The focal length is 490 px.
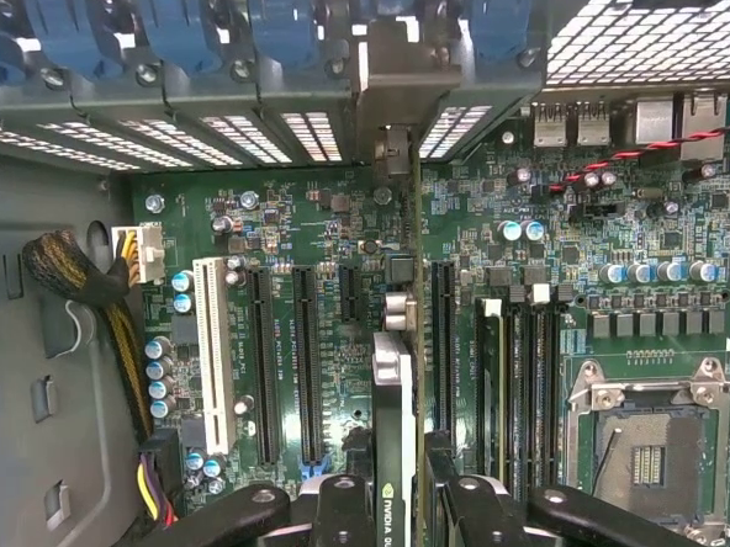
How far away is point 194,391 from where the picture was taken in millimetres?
222

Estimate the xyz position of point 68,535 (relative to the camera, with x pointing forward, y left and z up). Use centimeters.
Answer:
(17.3, 10.8, -9.5)

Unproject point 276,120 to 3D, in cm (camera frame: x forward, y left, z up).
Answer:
(12.7, 2.3, 4.0)

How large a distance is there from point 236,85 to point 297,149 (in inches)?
2.60

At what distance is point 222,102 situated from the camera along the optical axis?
111mm

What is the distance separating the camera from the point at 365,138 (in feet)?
0.504

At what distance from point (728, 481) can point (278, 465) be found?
21.4 centimetres

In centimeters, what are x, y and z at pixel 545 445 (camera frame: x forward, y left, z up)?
(22.3, -8.4, -8.0)

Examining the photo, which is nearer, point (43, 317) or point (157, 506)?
point (43, 317)

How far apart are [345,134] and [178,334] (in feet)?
0.406

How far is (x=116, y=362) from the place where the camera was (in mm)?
209

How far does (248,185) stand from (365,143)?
7.4cm

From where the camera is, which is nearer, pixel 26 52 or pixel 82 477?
pixel 26 52

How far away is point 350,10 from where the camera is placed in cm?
10.0

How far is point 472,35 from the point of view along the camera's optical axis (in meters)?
0.095

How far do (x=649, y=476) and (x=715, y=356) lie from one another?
0.064 meters

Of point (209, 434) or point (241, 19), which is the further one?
point (209, 434)

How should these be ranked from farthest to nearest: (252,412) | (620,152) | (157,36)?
(252,412) → (620,152) → (157,36)

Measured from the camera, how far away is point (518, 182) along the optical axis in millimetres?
210

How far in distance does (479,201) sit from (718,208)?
0.108m

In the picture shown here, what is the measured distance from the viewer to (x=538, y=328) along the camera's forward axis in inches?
8.56

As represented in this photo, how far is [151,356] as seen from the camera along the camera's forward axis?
0.216m

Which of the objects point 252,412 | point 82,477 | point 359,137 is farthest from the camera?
point 252,412
